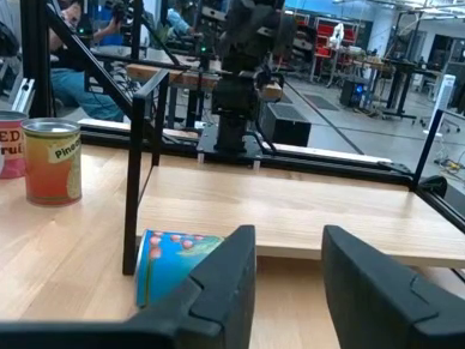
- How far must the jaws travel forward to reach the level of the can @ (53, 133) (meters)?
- 0.354 meters
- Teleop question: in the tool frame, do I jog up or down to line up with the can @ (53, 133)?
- down
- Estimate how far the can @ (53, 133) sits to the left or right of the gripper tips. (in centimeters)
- 25.3 centimeters left
